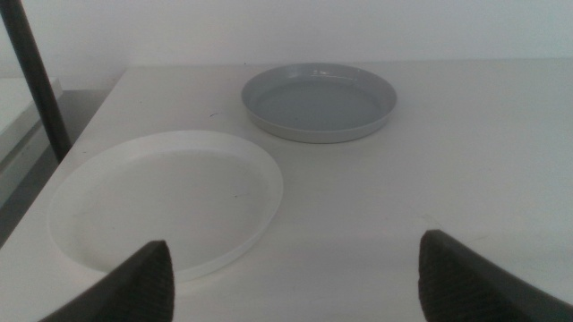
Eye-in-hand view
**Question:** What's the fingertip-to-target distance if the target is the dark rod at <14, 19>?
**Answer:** 39.2cm

